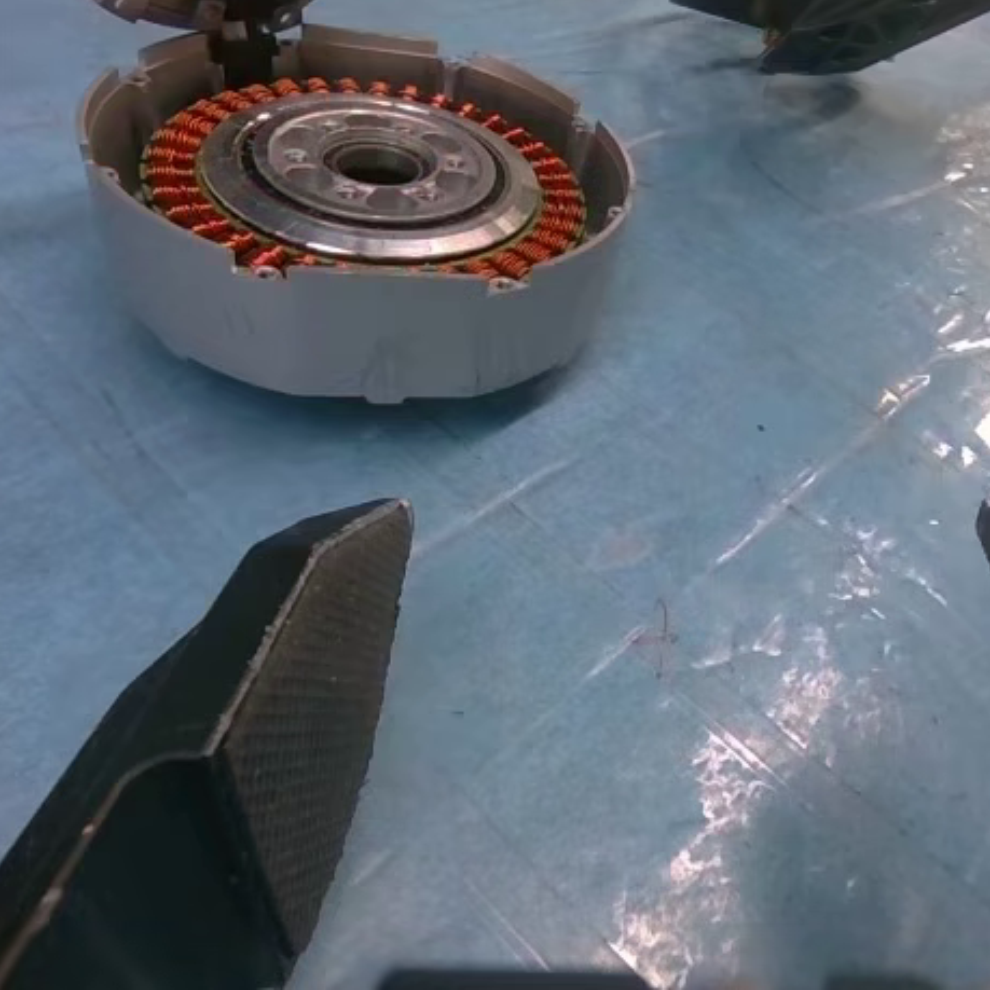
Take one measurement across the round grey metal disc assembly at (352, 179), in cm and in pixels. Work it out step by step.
Real size ≈ 5.7 cm
Edges: (201, 179), (533, 179)
Size in the image = 533 - 201 = 332 px
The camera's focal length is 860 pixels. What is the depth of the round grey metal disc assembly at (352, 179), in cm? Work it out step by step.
Distance from the camera = focal length * real size / size in the image = 860 * 5.7 / 332 = 14.8 cm
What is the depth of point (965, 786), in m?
0.118
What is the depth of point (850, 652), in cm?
12.9
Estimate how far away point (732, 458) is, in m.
0.152
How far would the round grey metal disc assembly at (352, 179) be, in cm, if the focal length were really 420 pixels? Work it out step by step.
Distance from the camera = focal length * real size / size in the image = 420 * 5.7 / 332 = 7.2 cm
